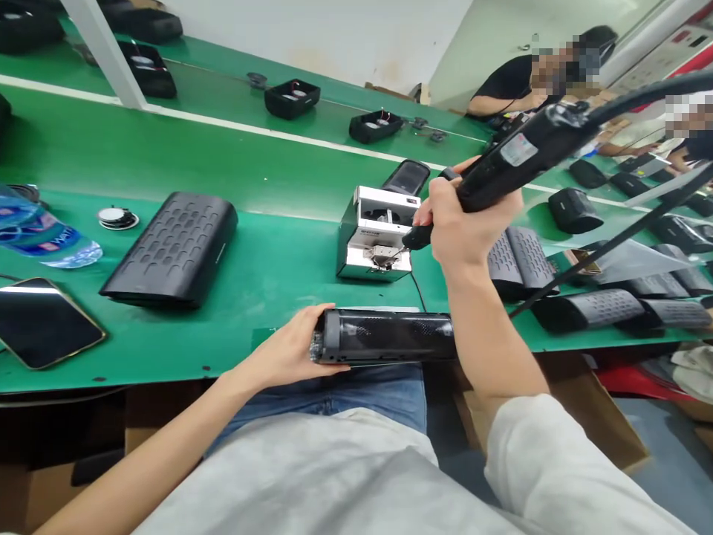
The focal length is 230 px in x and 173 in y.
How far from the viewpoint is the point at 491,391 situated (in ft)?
1.01

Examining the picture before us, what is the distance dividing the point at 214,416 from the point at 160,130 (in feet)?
2.62

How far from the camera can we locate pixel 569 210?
2.673 feet

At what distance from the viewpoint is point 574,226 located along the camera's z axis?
0.81m

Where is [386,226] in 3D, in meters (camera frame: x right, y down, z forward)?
(0.047, -0.088, 0.371)

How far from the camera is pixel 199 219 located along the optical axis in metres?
0.35

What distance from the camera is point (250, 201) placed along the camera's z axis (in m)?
0.55

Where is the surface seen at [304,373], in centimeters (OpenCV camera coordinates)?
(-6.9, 18.8, 31.4)

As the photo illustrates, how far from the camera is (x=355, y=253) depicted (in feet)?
1.36

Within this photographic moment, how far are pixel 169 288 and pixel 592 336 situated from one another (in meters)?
0.92

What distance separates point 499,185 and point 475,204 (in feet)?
0.08

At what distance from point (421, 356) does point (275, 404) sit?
316 mm

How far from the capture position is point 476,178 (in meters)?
0.18

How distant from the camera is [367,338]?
0.32m

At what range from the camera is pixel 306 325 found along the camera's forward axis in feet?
1.07

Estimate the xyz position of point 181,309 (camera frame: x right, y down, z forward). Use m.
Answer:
(-0.265, 0.084, 0.359)
